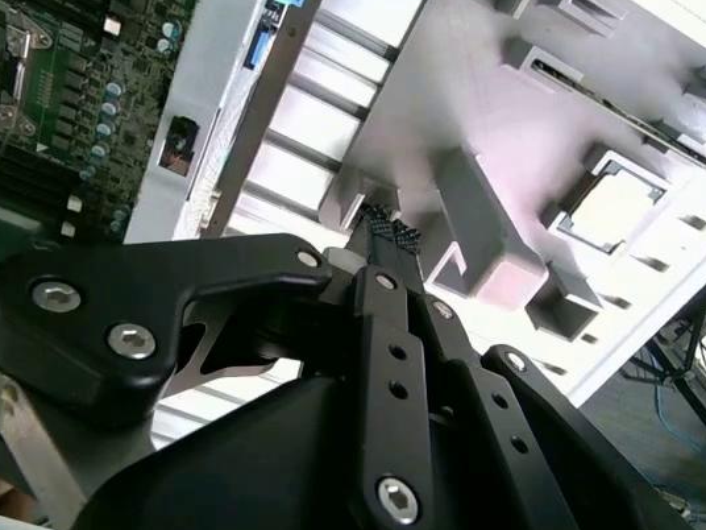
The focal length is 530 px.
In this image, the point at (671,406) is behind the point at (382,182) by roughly 50.6 inches.
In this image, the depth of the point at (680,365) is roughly 44.3 inches.
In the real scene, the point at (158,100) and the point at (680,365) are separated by 47.2 inches, point to point.
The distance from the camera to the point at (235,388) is 18.0 inches.
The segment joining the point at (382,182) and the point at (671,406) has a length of 66.7 inches.
